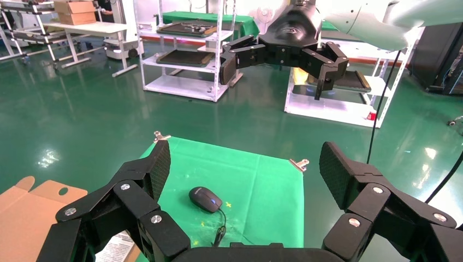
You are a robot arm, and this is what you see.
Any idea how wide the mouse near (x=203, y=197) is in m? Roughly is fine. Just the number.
0.05
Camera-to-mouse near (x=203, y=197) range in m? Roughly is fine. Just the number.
0.65
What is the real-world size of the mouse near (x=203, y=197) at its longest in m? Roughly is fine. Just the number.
0.10
